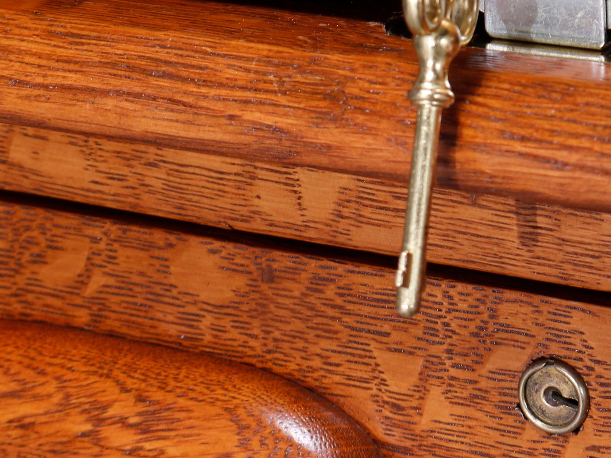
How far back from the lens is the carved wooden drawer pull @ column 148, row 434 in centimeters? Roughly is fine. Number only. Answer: 48
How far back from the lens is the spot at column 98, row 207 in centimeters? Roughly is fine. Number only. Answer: 51
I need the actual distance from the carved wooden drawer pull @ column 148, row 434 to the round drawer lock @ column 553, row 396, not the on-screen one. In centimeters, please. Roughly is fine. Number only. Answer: 10
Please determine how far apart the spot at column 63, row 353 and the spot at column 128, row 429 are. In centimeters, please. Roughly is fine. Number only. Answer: 3
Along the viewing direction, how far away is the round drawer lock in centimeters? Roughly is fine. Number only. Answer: 47
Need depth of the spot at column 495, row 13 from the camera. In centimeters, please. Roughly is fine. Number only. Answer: 45
